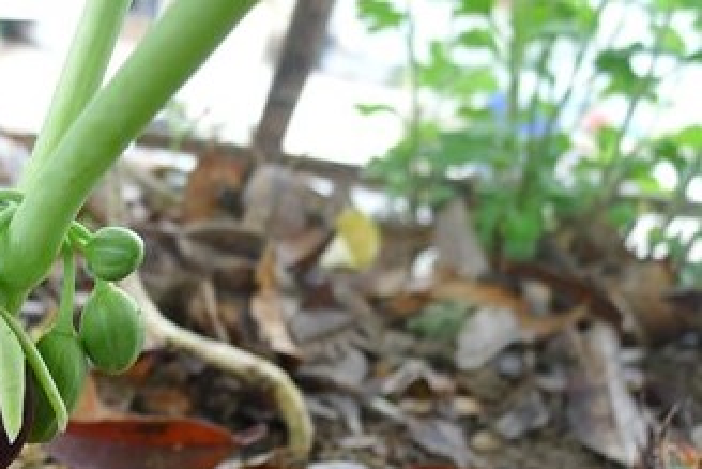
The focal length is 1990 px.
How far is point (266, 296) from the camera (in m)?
0.608
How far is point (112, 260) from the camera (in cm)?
35.2
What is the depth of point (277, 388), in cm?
53.4
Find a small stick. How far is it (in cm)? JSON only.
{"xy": [234, 367], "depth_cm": 54.0}
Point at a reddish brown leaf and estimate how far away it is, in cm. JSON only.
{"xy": [142, 450], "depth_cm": 48.6}
